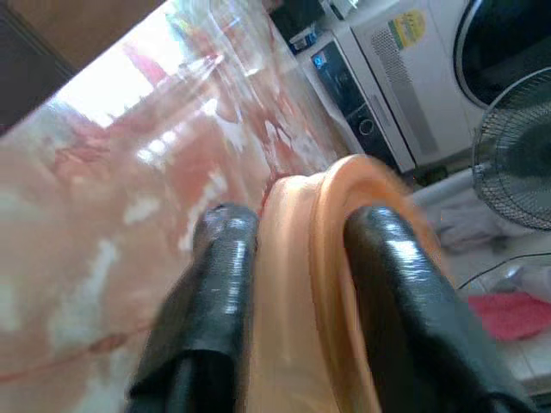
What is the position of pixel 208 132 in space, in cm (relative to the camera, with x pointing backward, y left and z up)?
(-23.9, 5.0, 5.2)

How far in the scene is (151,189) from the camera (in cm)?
16.2

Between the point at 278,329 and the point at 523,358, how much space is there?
100.8 cm

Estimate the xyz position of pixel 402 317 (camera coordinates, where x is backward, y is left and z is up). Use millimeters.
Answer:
(-60, -21, -19)

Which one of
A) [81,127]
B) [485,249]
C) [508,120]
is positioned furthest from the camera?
[485,249]

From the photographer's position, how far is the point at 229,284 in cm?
6.4

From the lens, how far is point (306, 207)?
10.0cm

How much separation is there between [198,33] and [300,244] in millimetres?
276

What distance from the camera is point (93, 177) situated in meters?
0.135

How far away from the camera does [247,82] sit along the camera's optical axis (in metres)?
0.369

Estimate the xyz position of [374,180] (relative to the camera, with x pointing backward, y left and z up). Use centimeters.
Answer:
(-13.7, -3.6, 1.1)

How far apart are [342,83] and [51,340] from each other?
3.348 feet

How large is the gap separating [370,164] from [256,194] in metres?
0.138

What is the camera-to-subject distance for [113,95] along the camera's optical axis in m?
0.166

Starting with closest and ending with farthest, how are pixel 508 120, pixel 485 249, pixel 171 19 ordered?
pixel 171 19 → pixel 508 120 → pixel 485 249

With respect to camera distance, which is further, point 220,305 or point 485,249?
point 485,249

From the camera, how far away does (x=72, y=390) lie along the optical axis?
97mm

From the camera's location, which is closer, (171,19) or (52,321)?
(52,321)

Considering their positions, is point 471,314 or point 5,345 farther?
point 5,345

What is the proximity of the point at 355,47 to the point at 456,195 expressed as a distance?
1.567ft

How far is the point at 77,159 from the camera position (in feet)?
0.434

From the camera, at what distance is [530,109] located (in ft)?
2.300

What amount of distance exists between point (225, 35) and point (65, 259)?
1.083 feet
